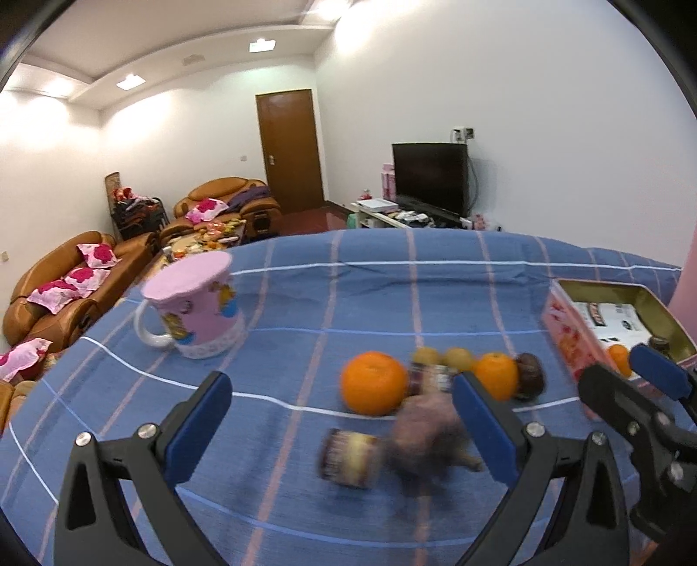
I want to know how far the spot at pixel <461, 267> is from the camera. Roughly is fine. Answer in a sentence.
Judging by eye, the spot at pixel <461, 267> is 28 centimeters from the camera.
I want to know how far the spot at pixel <316, 395> is from the camera. Roughly is fine. Answer in a sentence.
Judging by eye, the spot at pixel <316, 395> is 19 centimeters from the camera.
I want to know how far the spot at pixel <350, 120> is from the camera. Roughly is fine. Answer in a sentence.
Judging by eye, the spot at pixel <350, 120> is 269 centimeters from the camera.
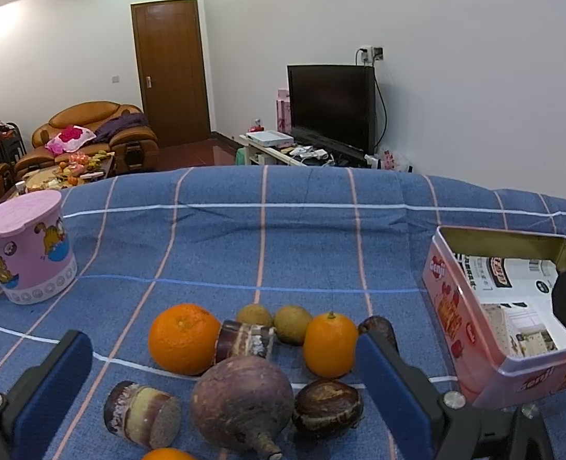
I want to know how far the spot at pixel <57, 293> is from the camera. Roughly is fine. Answer in a sentence.
Judging by eye, the spot at pixel <57, 293> is 24 centimeters from the camera.
I want to know how far the spot at pixel <71, 41> is from the camera. Roughly is fine. Answer in a sentence.
Judging by eye, the spot at pixel <71, 41> is 283 centimeters from the camera.
I want to know how far the spot at pixel <267, 75> is from the camera. Roughly is fine. Answer in a sentence.
Judging by eye, the spot at pixel <267, 75> is 258 centimeters from the camera.
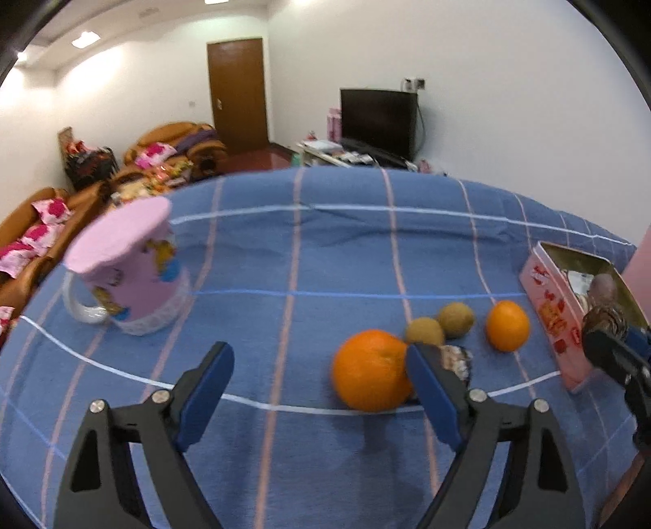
I want to know how far the spot at pixel <435, 281> is from the camera. Roughly is fine. Answer in a sentence.
Judging by eye, the spot at pixel <435, 281> is 20 centimeters from the camera.
I want to know how far the spot at pixel <501, 145> is from the camera. Roughly is fine. Answer in a sentence.
Judging by eye, the spot at pixel <501, 145> is 86 centimeters from the camera.
I want to know how far the spot at pixel <267, 162> is from the camera. Roughly is fine. Answer in a sentence.
Judging by eye, the spot at pixel <267, 162> is 320 centimeters from the camera.
